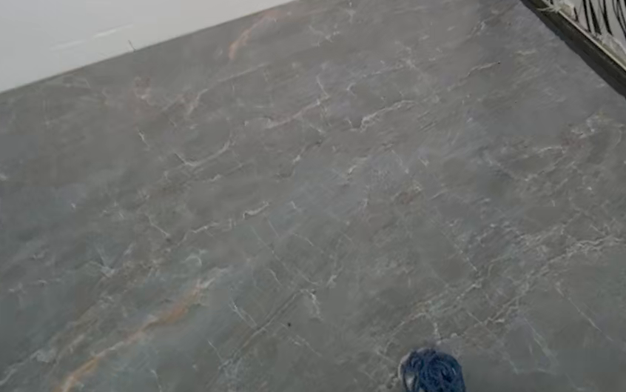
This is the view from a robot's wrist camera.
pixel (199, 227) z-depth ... 30.6 centimeters
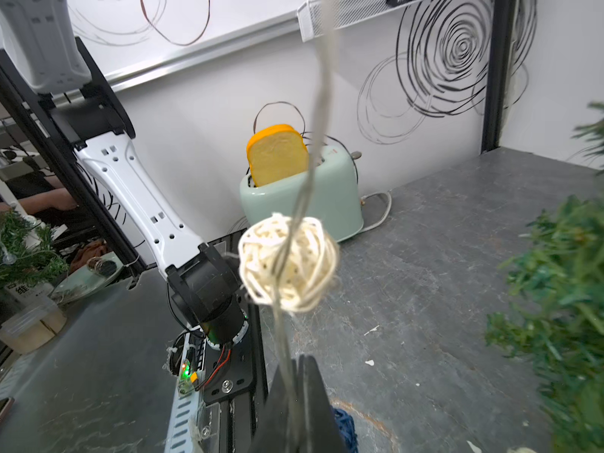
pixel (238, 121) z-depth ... 57.4 centimeters
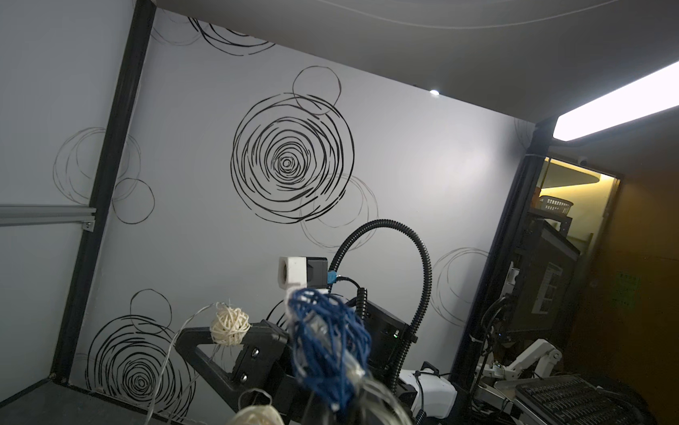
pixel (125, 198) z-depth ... 73.4 centimeters
